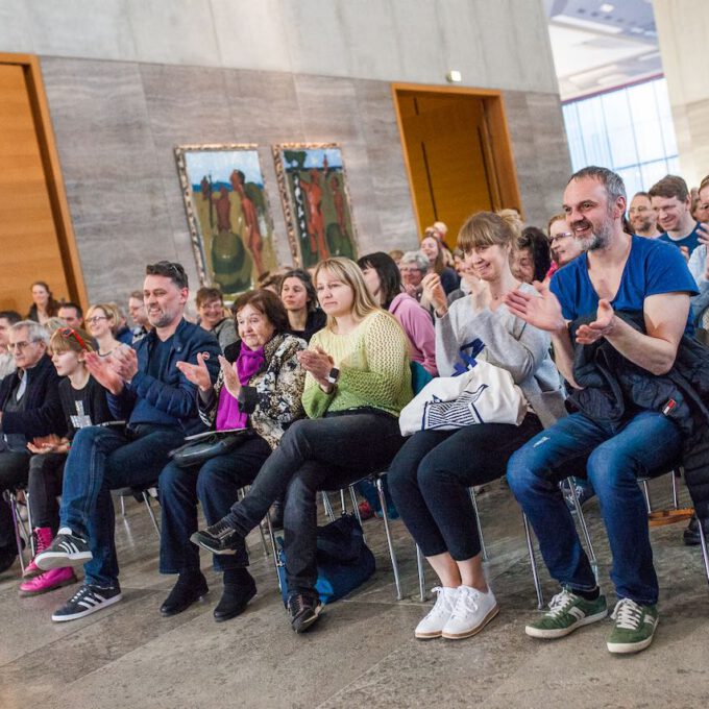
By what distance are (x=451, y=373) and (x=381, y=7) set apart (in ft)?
32.5

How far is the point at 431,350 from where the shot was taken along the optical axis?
4.52 m

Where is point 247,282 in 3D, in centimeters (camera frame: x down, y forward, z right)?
(-79, 994, -116)

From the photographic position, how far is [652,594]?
8.98ft

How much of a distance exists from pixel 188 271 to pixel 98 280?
1027 millimetres

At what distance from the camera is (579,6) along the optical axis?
72.7 ft

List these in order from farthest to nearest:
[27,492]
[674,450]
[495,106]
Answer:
[495,106], [27,492], [674,450]

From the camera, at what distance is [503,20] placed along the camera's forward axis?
47.6ft

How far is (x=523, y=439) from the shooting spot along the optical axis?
327 cm

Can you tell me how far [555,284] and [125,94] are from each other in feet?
23.2

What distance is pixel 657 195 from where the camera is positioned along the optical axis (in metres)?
4.89

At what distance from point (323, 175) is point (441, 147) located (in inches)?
175

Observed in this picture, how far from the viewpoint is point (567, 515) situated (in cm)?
291

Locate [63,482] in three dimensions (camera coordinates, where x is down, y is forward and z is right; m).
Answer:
(0.65, 4.63, -1.47)

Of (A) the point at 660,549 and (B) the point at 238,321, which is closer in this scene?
(A) the point at 660,549

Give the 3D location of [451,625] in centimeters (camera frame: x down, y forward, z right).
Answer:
(90, 306, 33)

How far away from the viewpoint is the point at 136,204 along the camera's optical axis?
9.08m

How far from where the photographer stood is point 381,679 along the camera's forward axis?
287 centimetres

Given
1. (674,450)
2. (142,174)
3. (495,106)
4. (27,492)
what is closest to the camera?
(674,450)

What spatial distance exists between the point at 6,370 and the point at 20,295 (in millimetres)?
1967

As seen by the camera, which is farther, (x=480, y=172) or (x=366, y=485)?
(x=480, y=172)

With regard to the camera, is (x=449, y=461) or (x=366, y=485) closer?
(x=449, y=461)

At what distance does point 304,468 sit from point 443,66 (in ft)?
35.7
